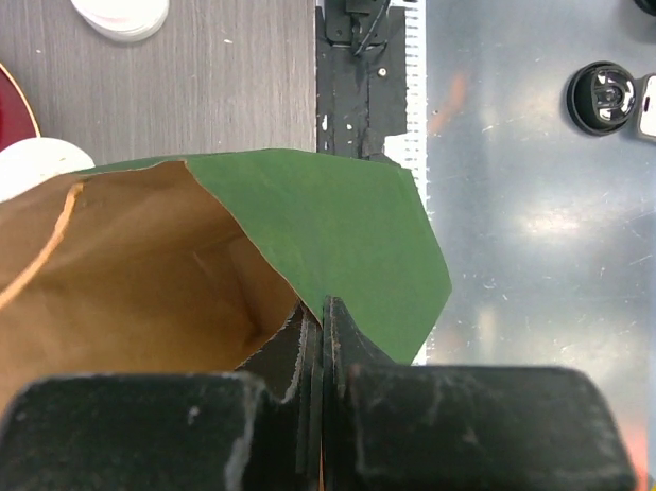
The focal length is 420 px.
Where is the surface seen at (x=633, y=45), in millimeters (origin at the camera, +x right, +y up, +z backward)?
(390, 256, -527)

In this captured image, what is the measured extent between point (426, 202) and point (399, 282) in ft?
0.935

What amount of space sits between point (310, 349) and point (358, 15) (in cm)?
47.0

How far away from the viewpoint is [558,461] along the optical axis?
0.096 feet

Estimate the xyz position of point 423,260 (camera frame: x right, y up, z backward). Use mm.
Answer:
(61, -10, -267)

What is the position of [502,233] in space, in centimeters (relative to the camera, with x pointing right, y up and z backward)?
(21.4, 1.4, -50.9)

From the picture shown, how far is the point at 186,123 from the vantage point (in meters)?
0.455

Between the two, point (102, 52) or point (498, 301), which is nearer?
point (102, 52)

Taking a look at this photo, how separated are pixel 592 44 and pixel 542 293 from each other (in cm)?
32.0

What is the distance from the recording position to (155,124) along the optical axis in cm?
45.1

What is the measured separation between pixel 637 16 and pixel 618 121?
145mm

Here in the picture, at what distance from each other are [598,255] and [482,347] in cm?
19.4

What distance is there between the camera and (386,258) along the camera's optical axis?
22.6 cm

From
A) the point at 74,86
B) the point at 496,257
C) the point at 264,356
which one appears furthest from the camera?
the point at 496,257

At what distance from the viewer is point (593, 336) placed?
0.533 meters

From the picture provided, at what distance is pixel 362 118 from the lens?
0.481 meters

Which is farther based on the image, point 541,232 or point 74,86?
point 541,232

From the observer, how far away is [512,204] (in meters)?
0.509

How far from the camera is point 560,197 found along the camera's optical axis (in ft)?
1.699

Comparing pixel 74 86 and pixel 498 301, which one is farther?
pixel 498 301

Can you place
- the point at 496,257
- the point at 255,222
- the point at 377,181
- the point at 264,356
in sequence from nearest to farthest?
the point at 264,356 → the point at 255,222 → the point at 377,181 → the point at 496,257

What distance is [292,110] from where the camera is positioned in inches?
18.53

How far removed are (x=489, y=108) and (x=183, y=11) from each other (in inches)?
14.46
